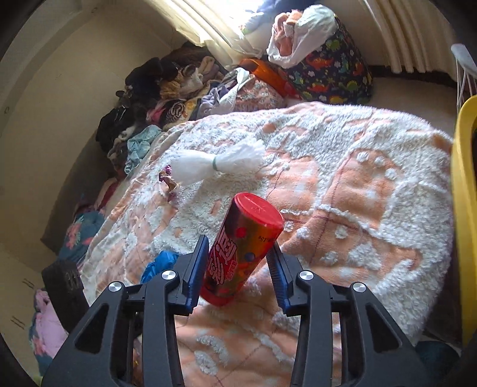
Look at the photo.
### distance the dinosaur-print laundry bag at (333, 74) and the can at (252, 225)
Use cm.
approx. 98.6 cm

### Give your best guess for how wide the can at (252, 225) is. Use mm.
approx. 31 mm

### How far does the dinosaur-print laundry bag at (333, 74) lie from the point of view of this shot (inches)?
approx. 26.8 in

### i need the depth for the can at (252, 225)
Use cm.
approx. 9.4 cm

